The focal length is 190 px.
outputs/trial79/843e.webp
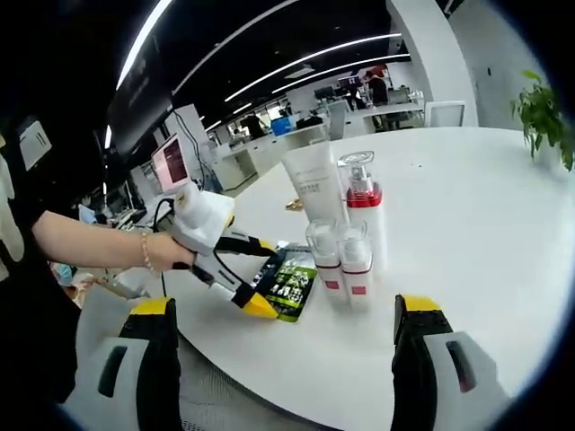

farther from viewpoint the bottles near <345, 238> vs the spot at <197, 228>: The spot at <197, 228>.
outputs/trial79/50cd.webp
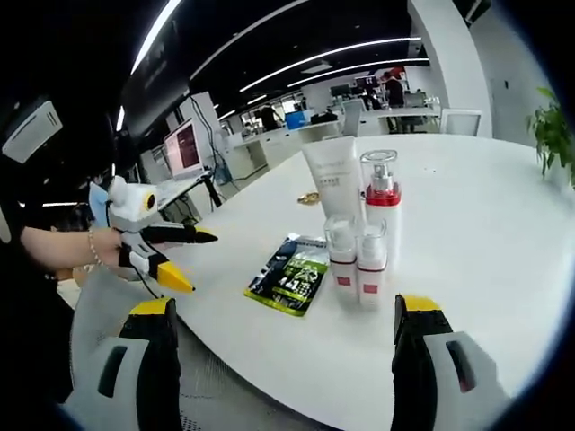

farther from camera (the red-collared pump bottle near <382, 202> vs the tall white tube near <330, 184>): The tall white tube.
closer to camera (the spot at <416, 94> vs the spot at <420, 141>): The spot at <420, 141>.
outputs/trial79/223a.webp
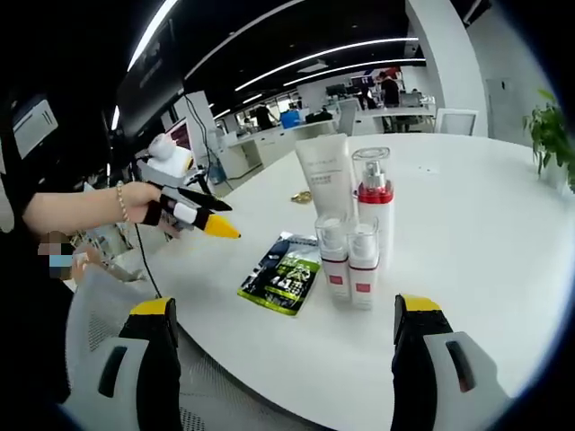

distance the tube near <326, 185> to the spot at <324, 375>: 8.3 in.
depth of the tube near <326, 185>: 8.2 in.
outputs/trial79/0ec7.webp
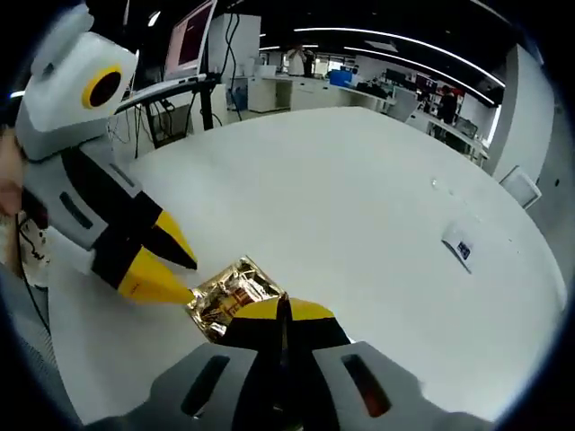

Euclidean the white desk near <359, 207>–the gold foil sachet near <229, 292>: 6.4 in.
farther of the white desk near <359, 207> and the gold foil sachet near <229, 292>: The white desk.
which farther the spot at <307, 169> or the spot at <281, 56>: The spot at <281, 56>.
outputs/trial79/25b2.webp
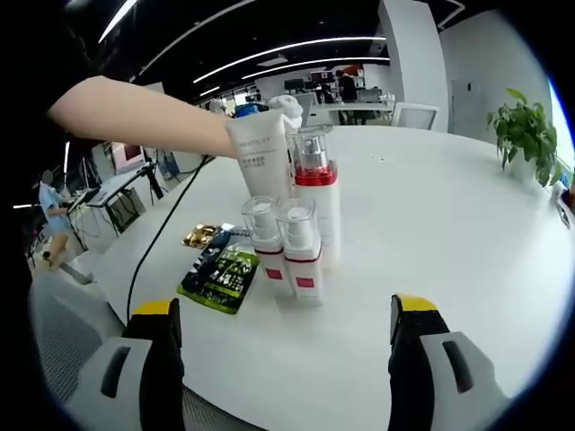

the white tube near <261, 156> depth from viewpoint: 7.0 in.
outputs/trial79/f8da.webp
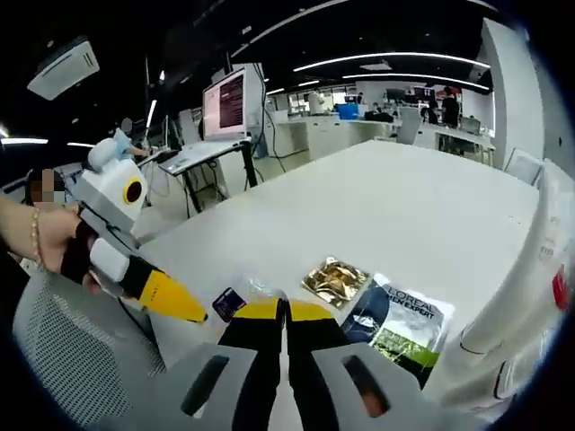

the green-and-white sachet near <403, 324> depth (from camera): 5.7 in.
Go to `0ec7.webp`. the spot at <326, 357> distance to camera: 2.0 in.
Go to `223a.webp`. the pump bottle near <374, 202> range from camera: 6.9 in.
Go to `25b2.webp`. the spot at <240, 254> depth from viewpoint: 11.0 in.
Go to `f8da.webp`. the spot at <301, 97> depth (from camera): 180.5 in.
